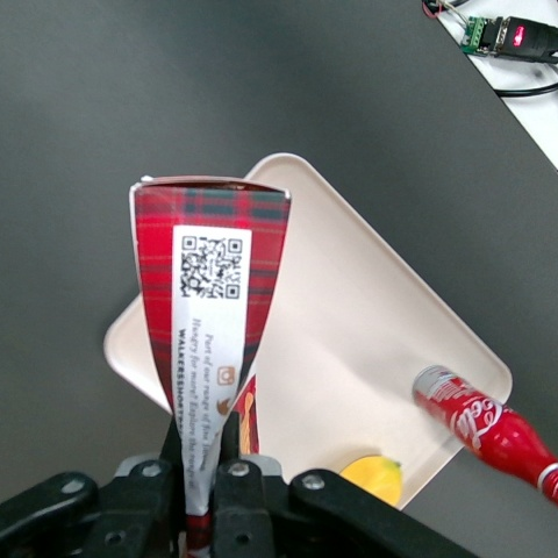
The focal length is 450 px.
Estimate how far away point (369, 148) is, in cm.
42.8
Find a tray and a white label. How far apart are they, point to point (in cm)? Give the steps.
Tray: at (357, 324), depth ≈ 46.2 cm
White label: at (210, 255), depth ≈ 11.6 cm
Offset in the image plane ≈ 14.0 cm
Depth offset = 46.2 - 11.6 = 34.6 cm
Straight-line distance = √(offset in the image plane² + depth offset²) = √(14.0² + 34.6²) = 37.3 cm
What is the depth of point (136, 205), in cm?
11.6
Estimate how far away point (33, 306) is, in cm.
41.4
